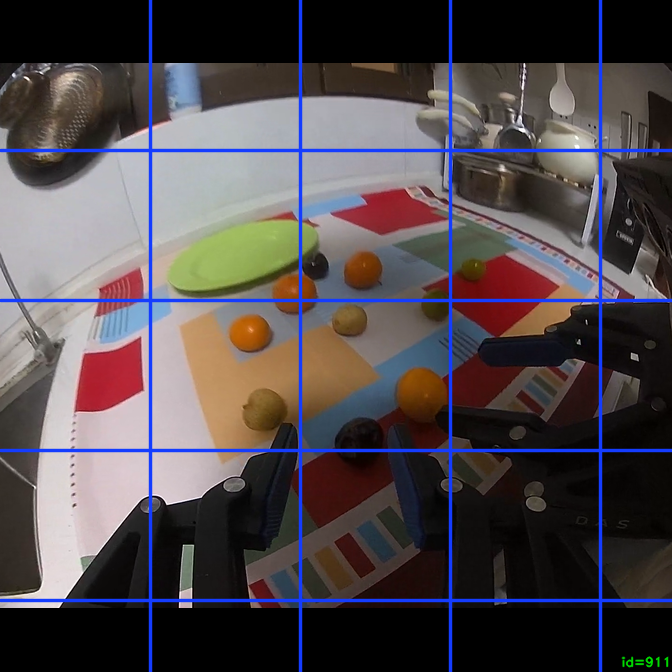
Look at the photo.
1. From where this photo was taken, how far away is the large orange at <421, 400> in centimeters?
16.2 cm
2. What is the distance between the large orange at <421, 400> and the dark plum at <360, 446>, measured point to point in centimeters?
4.6 cm
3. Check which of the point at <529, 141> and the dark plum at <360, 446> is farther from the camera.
the point at <529, 141>
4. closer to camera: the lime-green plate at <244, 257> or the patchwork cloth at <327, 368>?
the patchwork cloth
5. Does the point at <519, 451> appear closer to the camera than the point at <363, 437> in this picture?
yes
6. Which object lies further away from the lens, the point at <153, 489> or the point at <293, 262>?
the point at <293, 262>
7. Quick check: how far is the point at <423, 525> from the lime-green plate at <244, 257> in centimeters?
39.6 cm
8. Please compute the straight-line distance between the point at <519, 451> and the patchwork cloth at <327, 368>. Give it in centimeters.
15.6 cm
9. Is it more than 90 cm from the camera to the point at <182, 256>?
no
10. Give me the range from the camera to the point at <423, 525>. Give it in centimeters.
6.2 cm
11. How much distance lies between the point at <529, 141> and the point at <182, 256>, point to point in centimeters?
72.9 cm
